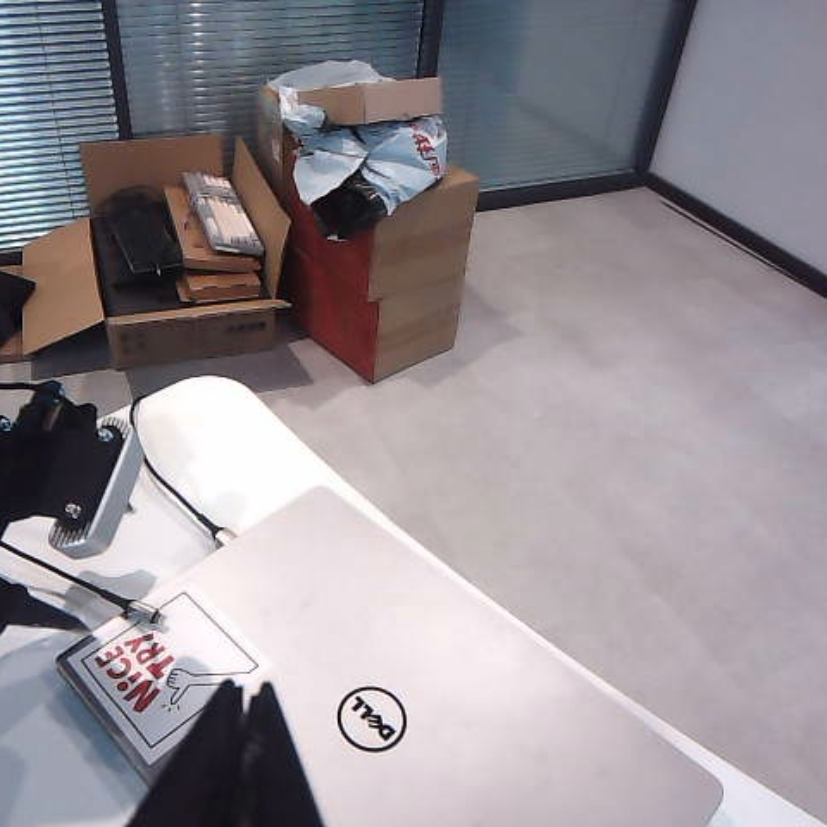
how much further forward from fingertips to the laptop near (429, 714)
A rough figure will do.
9 inches
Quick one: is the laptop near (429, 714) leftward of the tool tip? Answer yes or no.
no
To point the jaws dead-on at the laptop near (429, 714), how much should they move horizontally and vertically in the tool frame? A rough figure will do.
3 inches to the right, 12 inches down
